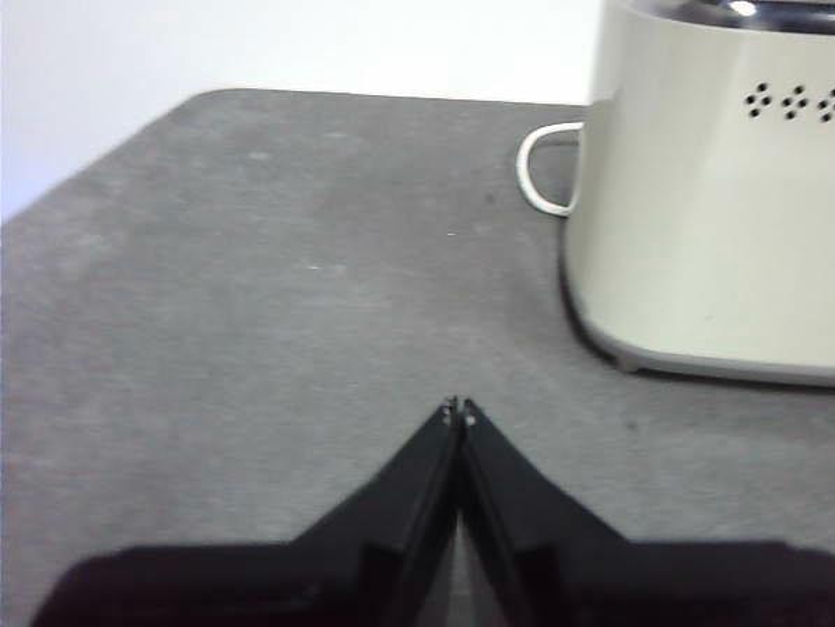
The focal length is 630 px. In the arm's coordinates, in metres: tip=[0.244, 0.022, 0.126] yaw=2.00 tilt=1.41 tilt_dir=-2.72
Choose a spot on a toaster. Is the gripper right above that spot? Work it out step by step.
Toaster: pixel (741, 193)
Going straight down, the gripper lands: below the image
Gap right in the image: about 0.118 m
Gap up in the image: about 0.159 m
Image right, in the arm's axes = (cos(yaw), sin(yaw)) = (cos(2.00), sin(2.00)) = (-0.416, 0.909)
Image up, in the arm's axes = (-sin(yaw), cos(yaw)) = (-0.909, -0.416)
Move = gap right * image right + gap up * image up = 0.118 * (-0.416, 0.909) + 0.159 * (-0.909, -0.416) = (-0.194, 0.041) m
Target = tip + move = (0.244, 0.022) + (-0.194, 0.041) = (0.050, 0.063) m
Distance to move = sqrt((-0.194)^2 + 0.041^2) = 0.198 m
Lined up (within 0.02 m)? 0.198 >= 0.02, so no
